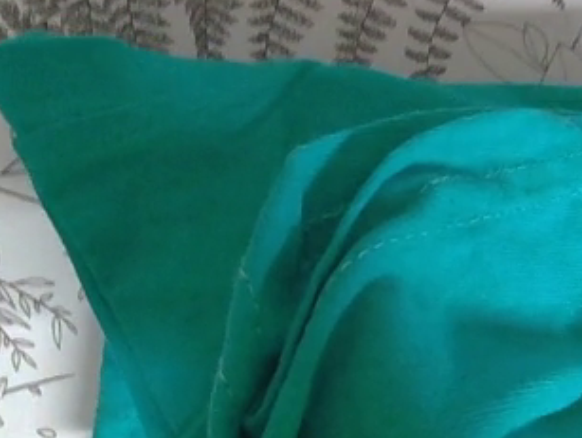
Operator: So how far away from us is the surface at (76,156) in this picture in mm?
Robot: 163 millimetres
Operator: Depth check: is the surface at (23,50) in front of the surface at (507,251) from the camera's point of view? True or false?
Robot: false
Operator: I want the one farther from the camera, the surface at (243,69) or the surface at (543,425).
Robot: the surface at (243,69)
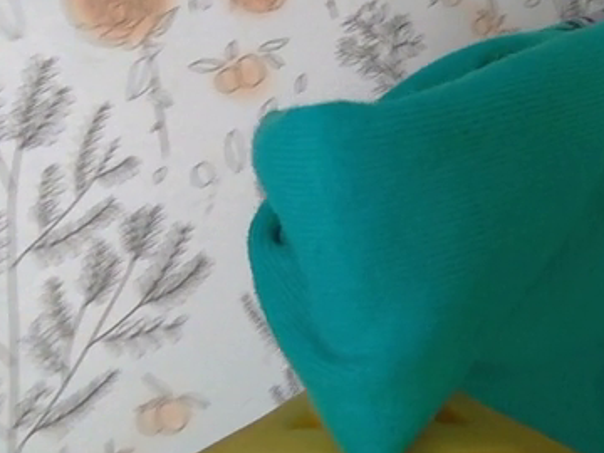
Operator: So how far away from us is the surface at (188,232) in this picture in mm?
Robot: 190 millimetres
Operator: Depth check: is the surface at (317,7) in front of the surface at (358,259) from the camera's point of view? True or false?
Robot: false
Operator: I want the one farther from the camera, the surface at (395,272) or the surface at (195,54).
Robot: the surface at (195,54)
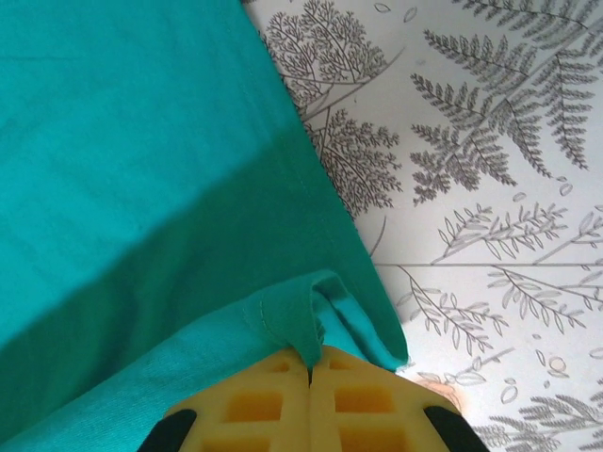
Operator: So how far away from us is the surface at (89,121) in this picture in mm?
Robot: 190 millimetres
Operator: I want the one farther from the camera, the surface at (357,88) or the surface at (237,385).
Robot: the surface at (357,88)
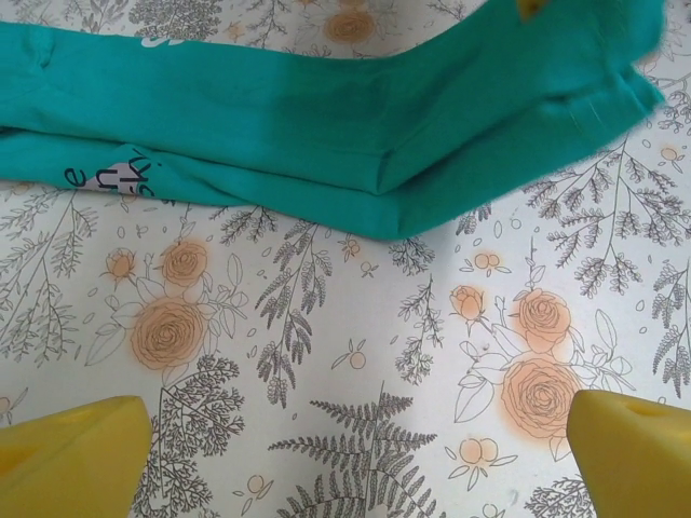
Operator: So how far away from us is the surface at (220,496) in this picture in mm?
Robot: 189 millimetres
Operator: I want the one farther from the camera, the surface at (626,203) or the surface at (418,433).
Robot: the surface at (626,203)
